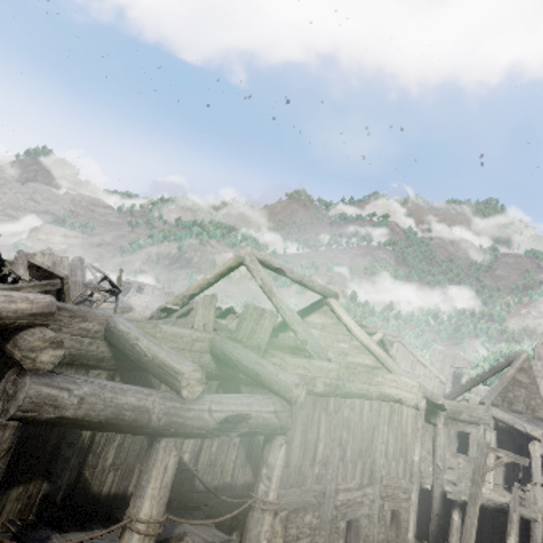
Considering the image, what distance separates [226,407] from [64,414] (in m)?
2.48

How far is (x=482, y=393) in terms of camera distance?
42.9 m

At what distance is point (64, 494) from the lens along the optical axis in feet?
29.1

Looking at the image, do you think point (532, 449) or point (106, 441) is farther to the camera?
point (532, 449)

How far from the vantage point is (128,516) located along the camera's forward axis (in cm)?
744

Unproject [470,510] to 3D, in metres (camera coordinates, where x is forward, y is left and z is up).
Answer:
(15.77, -6.00, -6.94)

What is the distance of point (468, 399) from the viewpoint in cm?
4576

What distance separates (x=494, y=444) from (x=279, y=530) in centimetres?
1345

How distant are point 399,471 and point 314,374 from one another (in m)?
5.60

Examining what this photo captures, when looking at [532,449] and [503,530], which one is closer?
[532,449]

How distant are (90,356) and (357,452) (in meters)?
8.75

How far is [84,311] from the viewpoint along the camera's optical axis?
907 centimetres

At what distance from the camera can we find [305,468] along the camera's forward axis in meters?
13.3

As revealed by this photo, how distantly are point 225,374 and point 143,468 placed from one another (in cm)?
359

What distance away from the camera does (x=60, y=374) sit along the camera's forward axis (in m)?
6.66

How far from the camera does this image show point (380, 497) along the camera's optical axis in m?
15.9

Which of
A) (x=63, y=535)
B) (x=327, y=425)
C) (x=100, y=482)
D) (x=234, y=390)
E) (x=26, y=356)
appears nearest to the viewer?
(x=26, y=356)

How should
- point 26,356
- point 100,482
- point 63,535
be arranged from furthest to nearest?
1. point 100,482
2. point 63,535
3. point 26,356

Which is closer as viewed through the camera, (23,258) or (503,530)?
(23,258)

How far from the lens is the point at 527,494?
19612 millimetres

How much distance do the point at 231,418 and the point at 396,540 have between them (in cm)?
1121

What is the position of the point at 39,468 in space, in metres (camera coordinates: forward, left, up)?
(8.73, 3.32, -2.81)

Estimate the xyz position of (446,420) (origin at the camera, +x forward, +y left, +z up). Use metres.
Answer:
(24.03, -8.19, -6.73)
